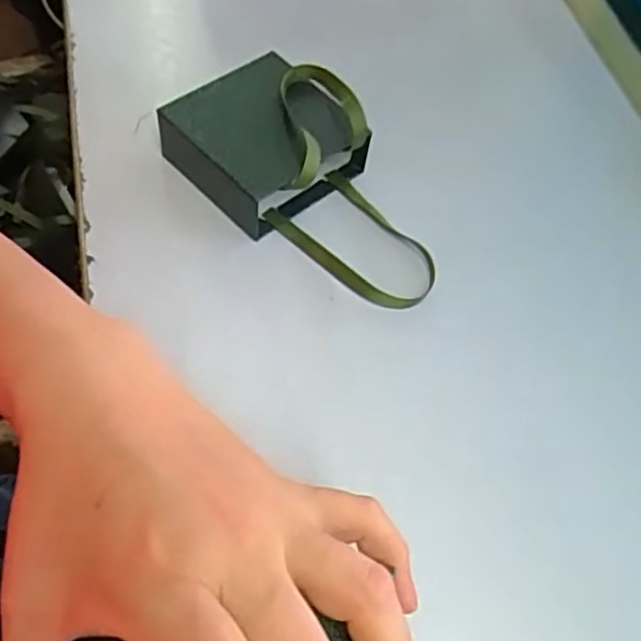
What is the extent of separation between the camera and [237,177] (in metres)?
0.366

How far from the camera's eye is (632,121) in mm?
486

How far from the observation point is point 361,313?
380 mm

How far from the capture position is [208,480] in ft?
0.662

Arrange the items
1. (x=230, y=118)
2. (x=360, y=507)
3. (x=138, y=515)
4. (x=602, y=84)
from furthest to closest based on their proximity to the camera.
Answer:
1. (x=602, y=84)
2. (x=230, y=118)
3. (x=360, y=507)
4. (x=138, y=515)

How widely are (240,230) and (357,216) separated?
7.1 centimetres

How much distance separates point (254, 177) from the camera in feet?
1.203

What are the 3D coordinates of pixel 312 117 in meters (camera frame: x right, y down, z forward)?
(-0.005, -0.121, 0.405)

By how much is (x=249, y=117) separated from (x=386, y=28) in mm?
286

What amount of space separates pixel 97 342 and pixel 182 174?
19.4 centimetres

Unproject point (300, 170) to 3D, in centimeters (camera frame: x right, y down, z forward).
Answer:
(-1.1, -8.2, 36.9)

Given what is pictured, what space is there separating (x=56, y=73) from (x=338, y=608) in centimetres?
81.7

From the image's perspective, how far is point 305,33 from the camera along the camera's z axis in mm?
627

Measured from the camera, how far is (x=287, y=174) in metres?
0.369

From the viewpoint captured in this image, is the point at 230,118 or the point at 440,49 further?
the point at 440,49

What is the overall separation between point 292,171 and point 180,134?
7.0cm

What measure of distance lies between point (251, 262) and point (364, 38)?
321 mm

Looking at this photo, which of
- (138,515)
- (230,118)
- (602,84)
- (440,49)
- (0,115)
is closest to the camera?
(138,515)

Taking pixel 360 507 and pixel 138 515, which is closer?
pixel 138 515

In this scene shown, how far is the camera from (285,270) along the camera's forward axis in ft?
1.281

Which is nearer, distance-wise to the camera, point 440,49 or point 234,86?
point 234,86

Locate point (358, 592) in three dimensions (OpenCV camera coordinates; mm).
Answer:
(11, 78, 189)

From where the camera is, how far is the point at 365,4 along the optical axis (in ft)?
1.987
